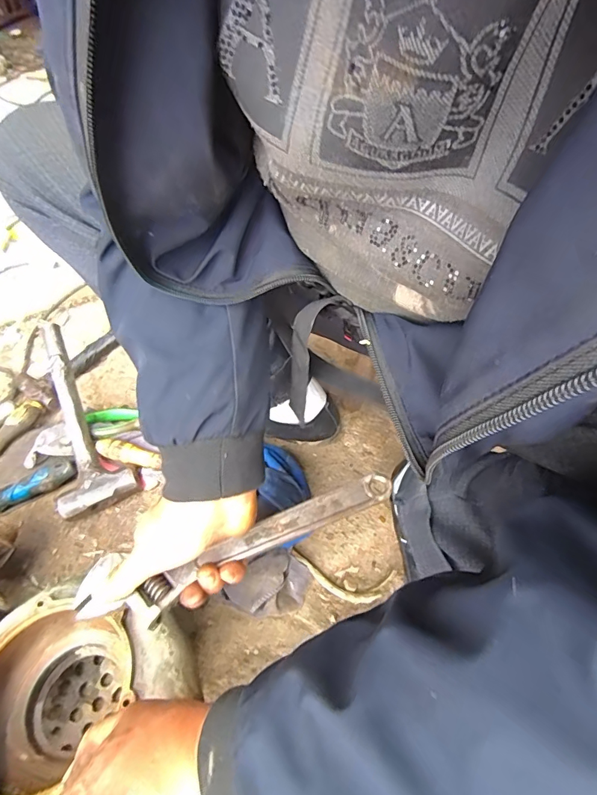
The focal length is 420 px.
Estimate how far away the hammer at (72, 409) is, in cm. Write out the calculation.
Edge pixels: (52, 322), (70, 519)
Actual size across the view ≈ 29.1 cm
Apparent size = √((70 − 52)² + (519 − 322)²) = 198 px
Depth = focal length × actual size / apparent size = 420 × 29.1 / 198 = 61.7 cm
